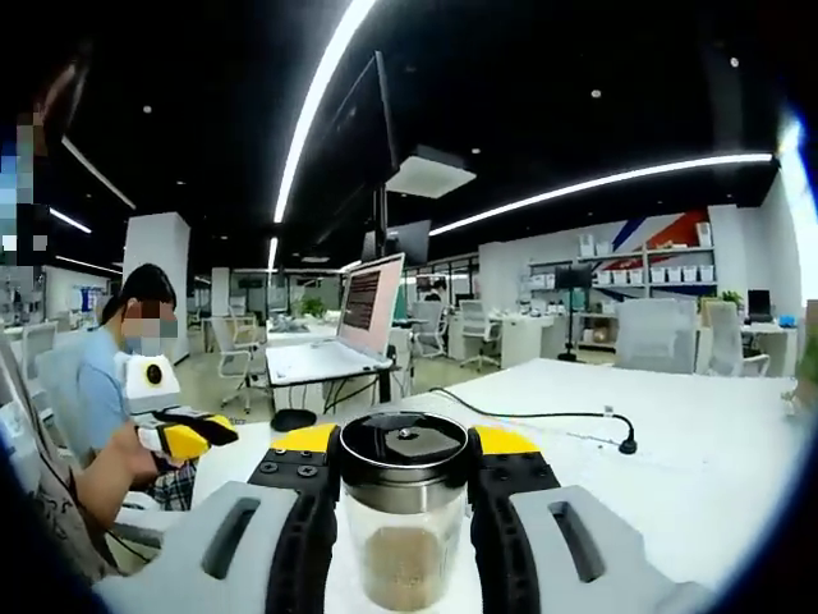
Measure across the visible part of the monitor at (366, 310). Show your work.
Physical size: about 23.8 cm
Opposite edges: (359, 348), (378, 259)
Size in the image = sqrt((378 - 359)^2 + (348 - 259)^2) = 91 px
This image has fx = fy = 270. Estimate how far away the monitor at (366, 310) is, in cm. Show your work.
Depth = focal length * physical size / size in the image = 270 * 23.8 / 91 = 70.6 cm
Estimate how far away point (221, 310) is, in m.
4.46
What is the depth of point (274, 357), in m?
0.63
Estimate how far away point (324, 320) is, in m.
2.77
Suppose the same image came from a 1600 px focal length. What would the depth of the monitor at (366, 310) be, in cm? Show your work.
Depth = focal length * physical size / size in the image = 1600 * 23.8 / 91 = 418.5 cm
